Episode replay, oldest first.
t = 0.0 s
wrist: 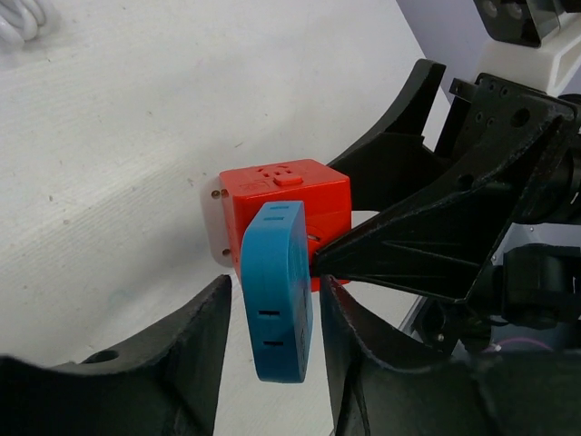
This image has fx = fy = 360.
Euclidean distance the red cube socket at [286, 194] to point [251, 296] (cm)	6.0
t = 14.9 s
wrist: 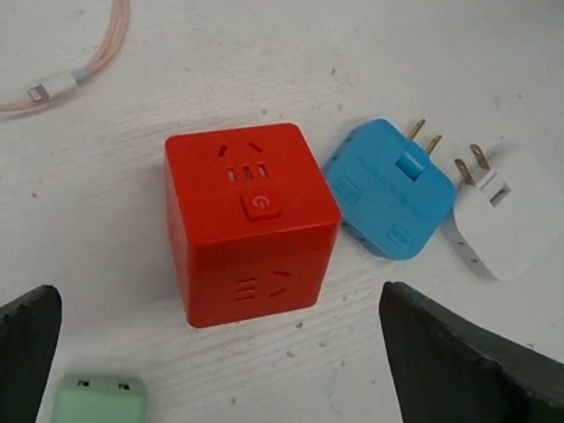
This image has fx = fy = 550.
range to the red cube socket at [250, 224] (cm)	19.6
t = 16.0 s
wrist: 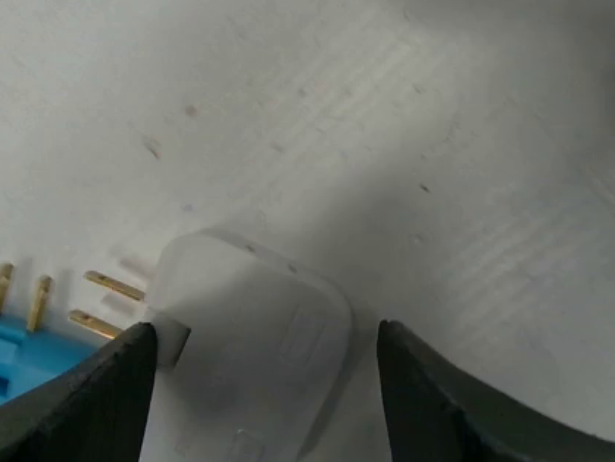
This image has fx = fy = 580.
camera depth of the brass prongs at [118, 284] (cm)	16.8
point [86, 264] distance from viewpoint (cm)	16.9
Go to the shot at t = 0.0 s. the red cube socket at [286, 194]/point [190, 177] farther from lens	point [190, 177]
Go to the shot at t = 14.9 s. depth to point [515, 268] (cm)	30.1
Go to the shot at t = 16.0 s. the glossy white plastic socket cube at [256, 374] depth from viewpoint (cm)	15.6
